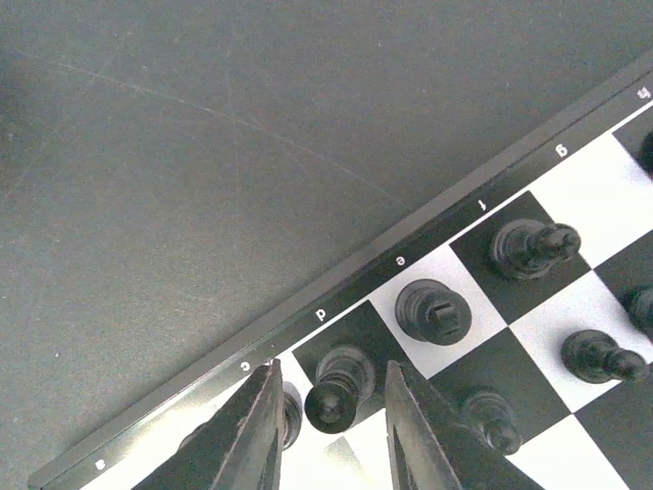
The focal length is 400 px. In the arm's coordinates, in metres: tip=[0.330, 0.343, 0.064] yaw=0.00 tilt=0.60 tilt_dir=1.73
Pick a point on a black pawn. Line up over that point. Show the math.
Black pawn: at (593, 356)
Going straight down, the gripper lands at: (333, 385)
Gap right in the image ≈ 0.070 m
Gap up in the image ≈ 0.004 m
Image right, in the arm's axes = (cos(yaw), sin(yaw)) = (cos(0.00), sin(0.00)) = (1.000, 0.000)
Image up, in the arm's axes = (-sin(yaw), cos(yaw)) = (0.000, 1.000)
Move = gap right · image right + gap up · image up = 0.070 · (1.000, 0.000) + 0.004 · (0.000, 1.000) = (0.070, 0.004) m
New position = tip + move = (0.330, 0.343) + (0.070, 0.004) = (0.400, 0.347) m
Distance to move = √(0.070² + 0.004²) = 0.070 m
Lined up already (within 0.02 m)? 0.070 ≥ 0.02, so no
